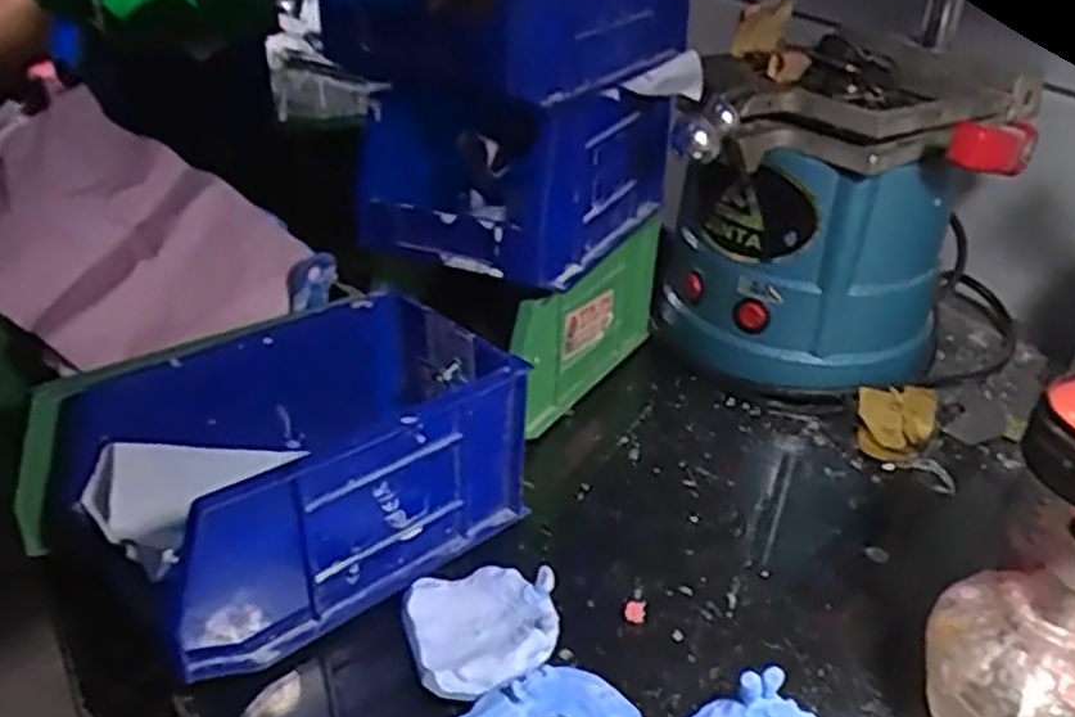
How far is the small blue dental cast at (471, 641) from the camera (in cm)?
35.5
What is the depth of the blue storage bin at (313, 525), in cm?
38.0
